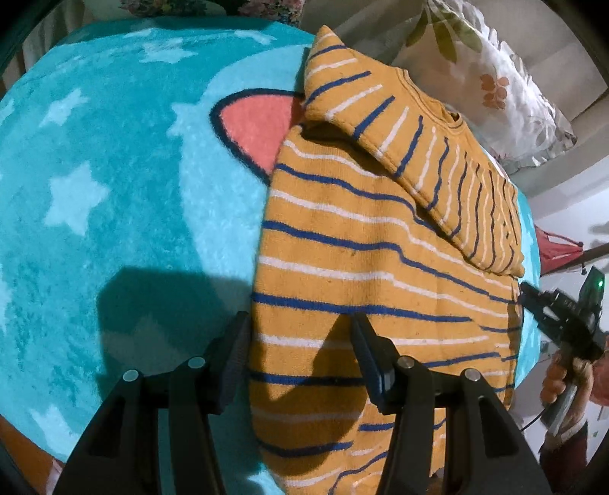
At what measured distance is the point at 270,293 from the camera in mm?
119

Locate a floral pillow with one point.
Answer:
(495, 84)

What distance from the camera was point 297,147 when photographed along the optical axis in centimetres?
14.7

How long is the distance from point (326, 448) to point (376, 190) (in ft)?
0.544

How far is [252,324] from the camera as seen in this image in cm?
11.3

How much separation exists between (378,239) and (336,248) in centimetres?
2.8

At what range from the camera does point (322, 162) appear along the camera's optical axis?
0.149 metres

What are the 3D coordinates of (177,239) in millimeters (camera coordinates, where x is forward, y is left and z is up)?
(115, 68, 8)

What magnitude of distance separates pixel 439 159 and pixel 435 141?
0.024 metres

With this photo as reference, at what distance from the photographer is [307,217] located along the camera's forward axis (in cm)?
13.6

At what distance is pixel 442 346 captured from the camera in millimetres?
150

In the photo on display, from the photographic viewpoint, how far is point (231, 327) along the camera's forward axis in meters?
0.096

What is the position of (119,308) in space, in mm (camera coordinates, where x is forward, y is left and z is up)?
(94, 97, -29)

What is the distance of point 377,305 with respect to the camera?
124 millimetres

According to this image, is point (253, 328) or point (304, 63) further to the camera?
point (304, 63)

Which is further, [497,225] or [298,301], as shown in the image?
[497,225]

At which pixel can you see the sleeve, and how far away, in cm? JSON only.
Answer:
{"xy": [411, 145], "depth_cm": 16.6}

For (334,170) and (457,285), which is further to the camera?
(457,285)

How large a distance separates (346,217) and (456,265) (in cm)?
13.0

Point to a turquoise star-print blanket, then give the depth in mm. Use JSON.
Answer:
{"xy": [114, 198], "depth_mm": 104}
